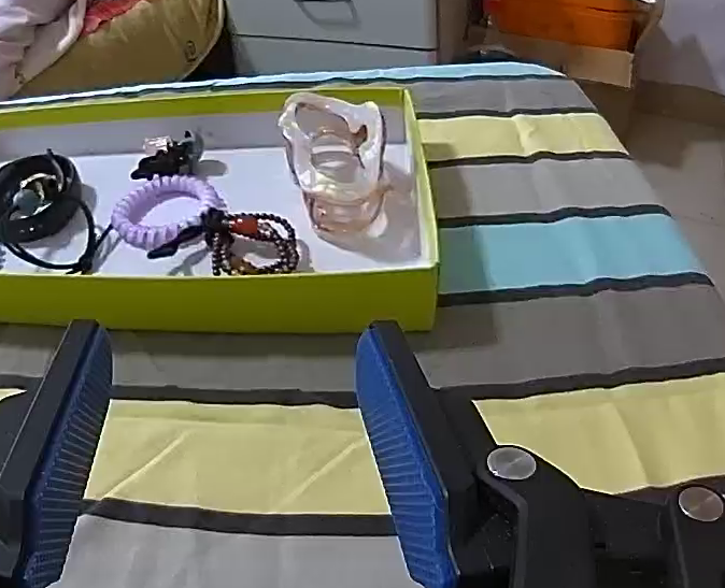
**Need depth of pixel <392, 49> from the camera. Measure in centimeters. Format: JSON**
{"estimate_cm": 104.6}

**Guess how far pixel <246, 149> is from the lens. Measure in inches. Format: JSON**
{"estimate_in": 14.5}

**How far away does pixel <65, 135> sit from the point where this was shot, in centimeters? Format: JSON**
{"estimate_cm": 36.3}

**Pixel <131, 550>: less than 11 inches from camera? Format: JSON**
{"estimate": true}

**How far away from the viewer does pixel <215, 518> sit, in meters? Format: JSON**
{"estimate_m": 0.205}

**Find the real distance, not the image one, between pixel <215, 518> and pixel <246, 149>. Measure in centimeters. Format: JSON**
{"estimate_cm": 22.8}

